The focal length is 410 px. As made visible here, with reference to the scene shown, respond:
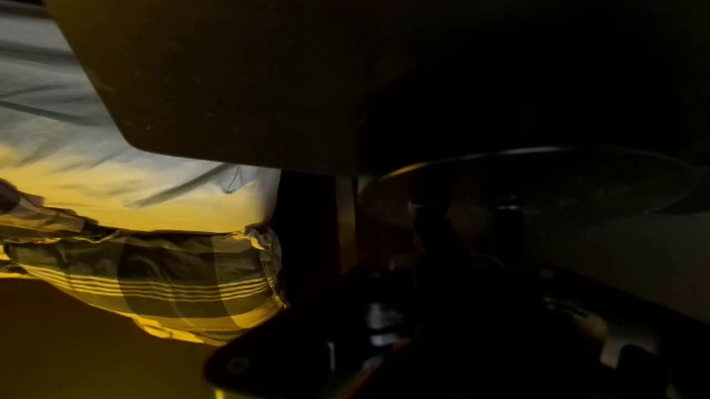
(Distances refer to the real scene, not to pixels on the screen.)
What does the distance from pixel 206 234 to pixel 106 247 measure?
0.156m

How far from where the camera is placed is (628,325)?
0.101 metres

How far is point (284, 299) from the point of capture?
81.1 cm

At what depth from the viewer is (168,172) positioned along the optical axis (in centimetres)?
44.0

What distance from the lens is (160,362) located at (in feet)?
3.965

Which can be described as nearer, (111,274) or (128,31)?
(128,31)

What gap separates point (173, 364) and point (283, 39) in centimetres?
131.9

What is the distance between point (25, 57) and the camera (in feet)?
1.171

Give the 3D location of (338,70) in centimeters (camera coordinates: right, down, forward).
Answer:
(-0.6, -4.2, 12.9)

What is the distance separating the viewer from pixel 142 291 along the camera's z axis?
2.172 ft

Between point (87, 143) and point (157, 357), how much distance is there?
3.395 feet

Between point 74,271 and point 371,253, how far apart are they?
0.545 meters

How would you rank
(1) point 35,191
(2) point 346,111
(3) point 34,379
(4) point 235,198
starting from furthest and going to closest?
(3) point 34,379, (4) point 235,198, (1) point 35,191, (2) point 346,111

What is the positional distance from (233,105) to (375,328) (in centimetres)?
9.4

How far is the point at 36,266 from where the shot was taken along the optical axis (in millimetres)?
638

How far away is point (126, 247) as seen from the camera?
0.648 meters

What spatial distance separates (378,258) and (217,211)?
281 mm

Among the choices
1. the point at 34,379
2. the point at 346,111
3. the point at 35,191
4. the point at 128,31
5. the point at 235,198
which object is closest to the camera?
the point at 128,31

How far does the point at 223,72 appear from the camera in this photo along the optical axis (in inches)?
5.16

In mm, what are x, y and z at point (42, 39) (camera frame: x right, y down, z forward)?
(-281, -145, 364)

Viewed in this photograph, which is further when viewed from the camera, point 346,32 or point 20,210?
point 20,210

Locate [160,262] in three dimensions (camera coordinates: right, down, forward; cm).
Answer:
(-31.4, 9.8, 64.6)

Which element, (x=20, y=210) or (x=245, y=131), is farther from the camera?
(x=20, y=210)
